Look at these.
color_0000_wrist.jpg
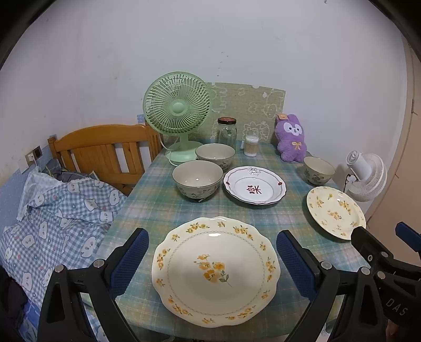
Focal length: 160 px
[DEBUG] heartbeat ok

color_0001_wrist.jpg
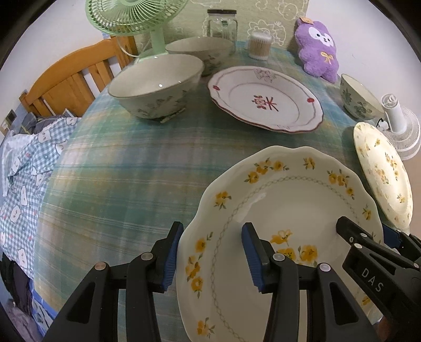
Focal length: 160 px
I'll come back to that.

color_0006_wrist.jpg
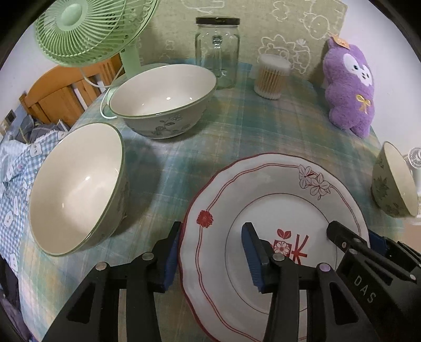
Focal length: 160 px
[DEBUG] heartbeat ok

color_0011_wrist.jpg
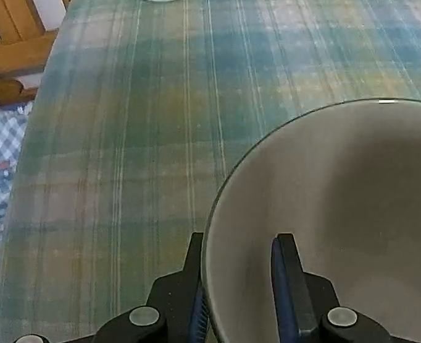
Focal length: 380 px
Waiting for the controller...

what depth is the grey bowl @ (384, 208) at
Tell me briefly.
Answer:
It's 15 centimetres away.
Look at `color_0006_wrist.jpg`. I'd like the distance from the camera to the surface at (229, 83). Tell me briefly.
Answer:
About 25 centimetres.
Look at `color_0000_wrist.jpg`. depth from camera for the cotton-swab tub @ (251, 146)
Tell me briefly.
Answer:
The depth is 61 centimetres.
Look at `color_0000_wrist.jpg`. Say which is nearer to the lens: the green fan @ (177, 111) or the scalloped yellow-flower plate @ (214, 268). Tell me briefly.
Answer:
The scalloped yellow-flower plate, it seems.
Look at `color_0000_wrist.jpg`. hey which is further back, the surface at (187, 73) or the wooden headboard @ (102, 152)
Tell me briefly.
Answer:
The wooden headboard @ (102, 152), I'd say.
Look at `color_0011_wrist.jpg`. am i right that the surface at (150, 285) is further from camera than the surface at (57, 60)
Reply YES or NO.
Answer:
NO
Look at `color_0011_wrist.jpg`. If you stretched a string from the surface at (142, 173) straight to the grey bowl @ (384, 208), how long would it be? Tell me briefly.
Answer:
They're about 17 centimetres apart.
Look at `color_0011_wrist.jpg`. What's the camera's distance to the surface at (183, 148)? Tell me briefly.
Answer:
Somewhere near 28 centimetres.
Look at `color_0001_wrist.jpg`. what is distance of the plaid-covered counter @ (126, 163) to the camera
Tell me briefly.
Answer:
Approximately 18 centimetres.
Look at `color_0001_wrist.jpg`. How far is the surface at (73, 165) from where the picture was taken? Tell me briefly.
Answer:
18 centimetres, roughly.
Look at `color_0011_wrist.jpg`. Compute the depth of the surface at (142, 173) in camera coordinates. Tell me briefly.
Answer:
27 centimetres from the camera.
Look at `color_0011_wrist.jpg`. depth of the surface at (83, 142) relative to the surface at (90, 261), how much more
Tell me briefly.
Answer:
Depth difference is 5 centimetres.
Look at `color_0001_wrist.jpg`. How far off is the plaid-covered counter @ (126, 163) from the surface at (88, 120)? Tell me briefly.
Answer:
Around 17 centimetres.
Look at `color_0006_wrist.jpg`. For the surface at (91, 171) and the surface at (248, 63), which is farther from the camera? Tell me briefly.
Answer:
The surface at (248, 63) is the more distant one.
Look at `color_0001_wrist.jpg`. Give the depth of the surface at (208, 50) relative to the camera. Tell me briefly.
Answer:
Its depth is about 19 centimetres.
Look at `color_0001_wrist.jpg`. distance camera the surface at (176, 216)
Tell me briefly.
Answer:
Close to 15 centimetres.
